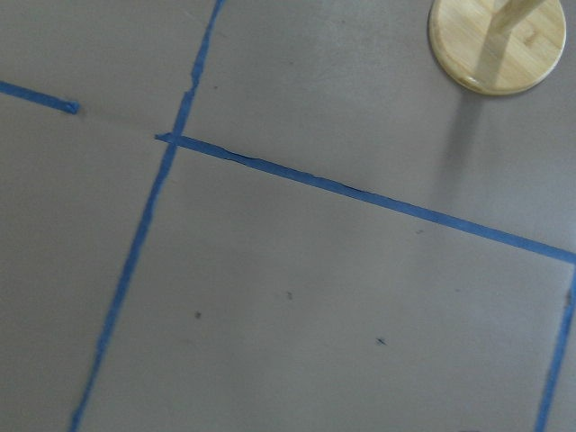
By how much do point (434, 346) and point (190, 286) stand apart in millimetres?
229

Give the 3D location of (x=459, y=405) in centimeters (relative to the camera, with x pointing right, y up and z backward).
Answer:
(15.6, -17.5, -38.0)

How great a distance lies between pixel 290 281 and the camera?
379 mm

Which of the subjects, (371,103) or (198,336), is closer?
(198,336)

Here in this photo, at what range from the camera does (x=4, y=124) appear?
1.230ft

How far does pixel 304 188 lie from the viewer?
38.6cm

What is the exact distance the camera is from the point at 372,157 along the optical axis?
0.392 m

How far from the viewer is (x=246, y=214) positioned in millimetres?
381

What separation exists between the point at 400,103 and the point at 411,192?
8.5cm

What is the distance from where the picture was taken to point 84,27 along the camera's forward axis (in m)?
0.386

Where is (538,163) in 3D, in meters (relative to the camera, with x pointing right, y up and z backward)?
(0.241, 0.050, -0.402)

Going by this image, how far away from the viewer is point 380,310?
1.253 feet

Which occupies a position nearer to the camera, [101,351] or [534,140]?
[101,351]

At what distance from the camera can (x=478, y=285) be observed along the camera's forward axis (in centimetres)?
38.9

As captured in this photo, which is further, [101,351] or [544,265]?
[544,265]

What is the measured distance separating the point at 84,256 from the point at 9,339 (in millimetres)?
95

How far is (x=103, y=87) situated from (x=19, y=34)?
92 millimetres

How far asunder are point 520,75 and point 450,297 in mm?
222

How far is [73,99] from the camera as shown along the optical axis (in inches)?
14.97

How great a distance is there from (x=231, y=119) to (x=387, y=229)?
177mm

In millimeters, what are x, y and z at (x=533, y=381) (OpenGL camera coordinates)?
(227, -155, -386)
